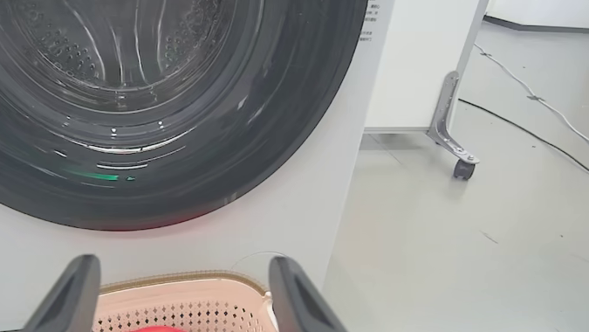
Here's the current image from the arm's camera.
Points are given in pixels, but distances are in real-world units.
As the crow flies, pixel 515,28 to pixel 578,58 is 2.3 ft.
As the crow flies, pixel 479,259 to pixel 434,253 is 0.3 ft.
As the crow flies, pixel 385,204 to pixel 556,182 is 1.7 ft.
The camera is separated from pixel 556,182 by 4.2 ft.
